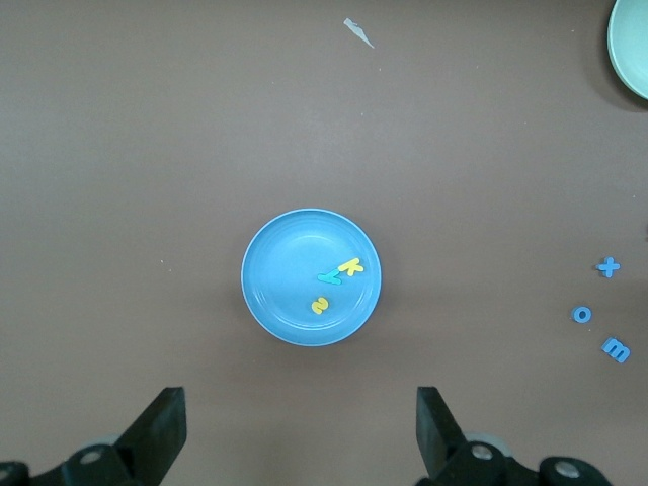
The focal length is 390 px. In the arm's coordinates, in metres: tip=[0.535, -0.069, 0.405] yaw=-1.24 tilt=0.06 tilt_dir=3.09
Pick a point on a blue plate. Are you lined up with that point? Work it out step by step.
Blue plate: at (296, 253)
Where the gripper would land: (326, 250)
Offset right in the image ≈ -0.044 m
Offset up in the image ≈ -0.004 m
Image right, in the arm's axes = (cos(yaw), sin(yaw)) = (cos(-1.24), sin(-1.24)) = (0.325, -0.946)
Image up, in the arm's axes = (-sin(yaw), cos(yaw)) = (0.946, 0.325)
Move = offset right × image right + offset up × image up = -0.044 × (0.325, -0.946) + (-0.004) × (0.946, 0.325) = (-0.018, 0.040) m
Goal = tip + move = (0.535, -0.069) + (-0.018, 0.040) = (0.517, -0.029) m
Length of the move = √((-0.018)² + 0.040²) = 0.044 m
Lined up (within 0.02 m)? 0.044 ≥ 0.02, so no
